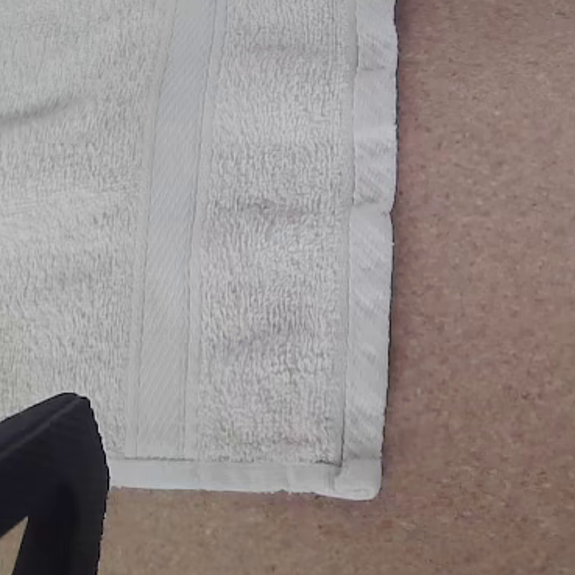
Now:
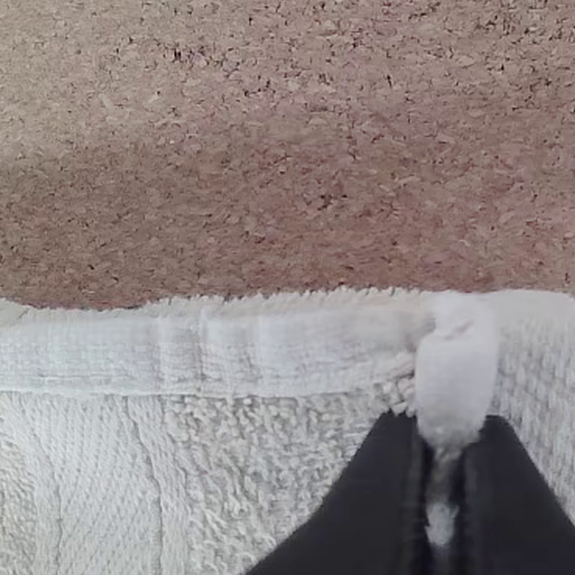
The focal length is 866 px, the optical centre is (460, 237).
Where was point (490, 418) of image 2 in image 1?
on the gripper
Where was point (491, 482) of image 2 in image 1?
on the gripper
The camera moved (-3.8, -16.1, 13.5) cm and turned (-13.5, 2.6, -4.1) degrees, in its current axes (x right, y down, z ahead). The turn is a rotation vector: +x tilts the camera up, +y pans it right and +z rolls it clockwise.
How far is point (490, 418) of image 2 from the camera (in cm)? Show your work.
Same point in image 1: it moves with the camera, so can't triangulate
Estimated depth ≈ 9.1 cm
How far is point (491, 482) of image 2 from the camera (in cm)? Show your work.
Same point in image 1: it moves with the camera, so can't triangulate
Estimated depth ≈ 7.2 cm
